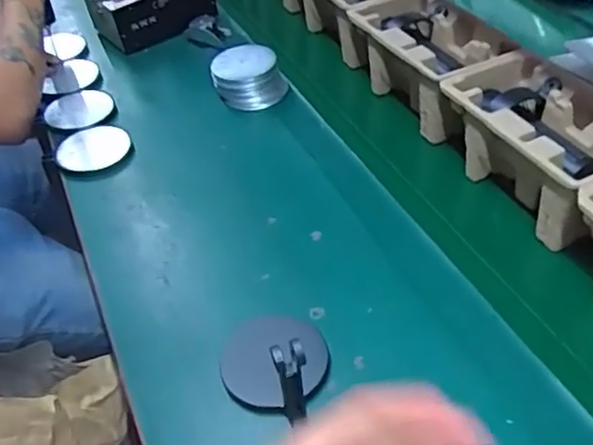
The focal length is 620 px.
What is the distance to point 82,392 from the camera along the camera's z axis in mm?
928

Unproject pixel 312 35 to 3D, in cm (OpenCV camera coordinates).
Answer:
(2.7, -31.6, 105.6)

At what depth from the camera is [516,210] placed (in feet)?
2.361

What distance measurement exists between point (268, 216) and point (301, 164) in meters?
0.107

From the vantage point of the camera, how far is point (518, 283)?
66.6 cm

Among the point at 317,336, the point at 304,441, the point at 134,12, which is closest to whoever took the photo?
the point at 304,441

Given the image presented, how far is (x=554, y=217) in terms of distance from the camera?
64.8cm

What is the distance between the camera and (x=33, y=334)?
36.54 inches

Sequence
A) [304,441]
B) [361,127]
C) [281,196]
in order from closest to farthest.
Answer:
1. [304,441]
2. [281,196]
3. [361,127]

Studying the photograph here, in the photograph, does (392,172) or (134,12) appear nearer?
(392,172)

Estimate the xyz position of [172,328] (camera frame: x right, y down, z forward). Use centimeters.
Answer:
(-12.8, 11.0, 65.2)

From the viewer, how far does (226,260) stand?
694mm

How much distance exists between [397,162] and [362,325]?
11.33 inches

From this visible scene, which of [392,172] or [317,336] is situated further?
[392,172]

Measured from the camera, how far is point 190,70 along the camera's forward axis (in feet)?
3.353

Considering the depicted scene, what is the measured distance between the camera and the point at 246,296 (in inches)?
25.92

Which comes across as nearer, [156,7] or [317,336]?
[317,336]

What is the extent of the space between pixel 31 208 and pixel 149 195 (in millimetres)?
451

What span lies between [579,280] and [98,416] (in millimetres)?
714

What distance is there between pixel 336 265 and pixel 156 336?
0.201m

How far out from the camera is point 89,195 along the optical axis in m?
0.802

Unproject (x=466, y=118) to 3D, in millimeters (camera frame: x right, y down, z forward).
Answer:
(196, -121, 714)

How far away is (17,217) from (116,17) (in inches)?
14.26
